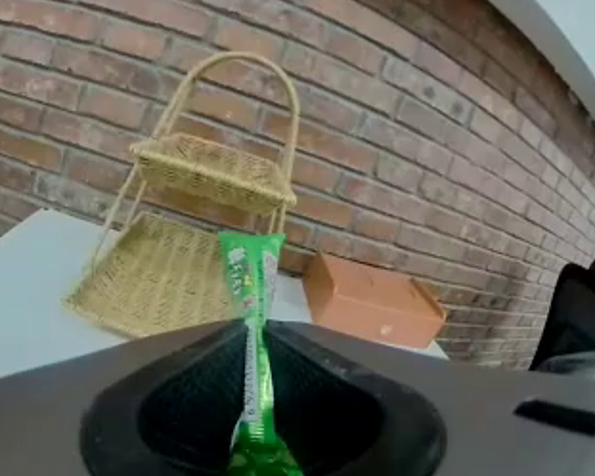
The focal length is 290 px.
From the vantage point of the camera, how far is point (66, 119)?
1.175 feet

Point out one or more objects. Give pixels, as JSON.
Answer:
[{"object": "green sachet", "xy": [245, 312]}]

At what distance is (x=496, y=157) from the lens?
0.636 meters

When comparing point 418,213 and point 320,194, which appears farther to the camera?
point 418,213

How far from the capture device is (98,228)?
0.445m

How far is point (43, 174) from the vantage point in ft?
1.261

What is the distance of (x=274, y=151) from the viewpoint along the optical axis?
484 millimetres

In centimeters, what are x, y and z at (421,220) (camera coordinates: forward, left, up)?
(64.3, -28.1, 3.3)

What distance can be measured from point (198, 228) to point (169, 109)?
0.277 m

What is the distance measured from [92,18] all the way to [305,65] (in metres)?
0.369

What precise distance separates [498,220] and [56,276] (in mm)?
962

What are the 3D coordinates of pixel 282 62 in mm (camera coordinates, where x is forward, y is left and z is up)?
(420, 18, 290)

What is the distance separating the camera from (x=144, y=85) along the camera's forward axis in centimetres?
37.5

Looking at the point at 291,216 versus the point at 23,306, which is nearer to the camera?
the point at 23,306

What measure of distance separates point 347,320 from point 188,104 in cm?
44.4

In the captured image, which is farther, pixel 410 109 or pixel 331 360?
pixel 410 109

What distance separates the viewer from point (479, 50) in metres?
0.504

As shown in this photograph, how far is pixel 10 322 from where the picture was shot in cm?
22.2
